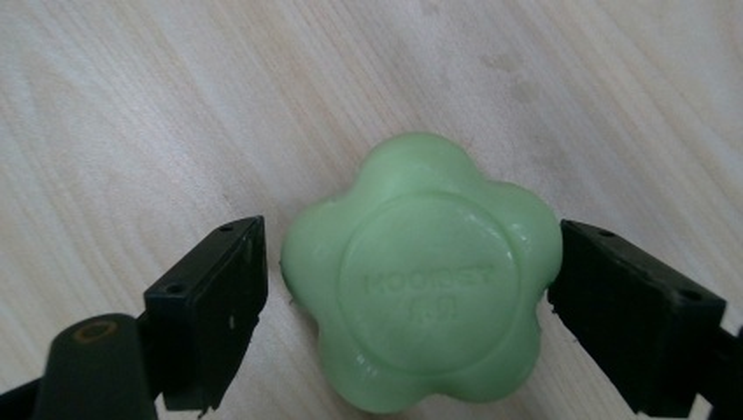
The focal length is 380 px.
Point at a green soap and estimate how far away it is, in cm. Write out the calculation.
Pixel: (421, 258)
Edges: (327, 374), (529, 193)
Span in the image = √((529 − 327)² + (374 − 193)²) = 271 px
True span ≈ 5.9 cm
Distance from the camera = focal length × true span / span in the image = 380 × 5.9 / 271 = 8.3 cm
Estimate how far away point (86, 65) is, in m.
0.111
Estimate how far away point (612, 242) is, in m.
0.079
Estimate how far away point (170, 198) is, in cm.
11.3
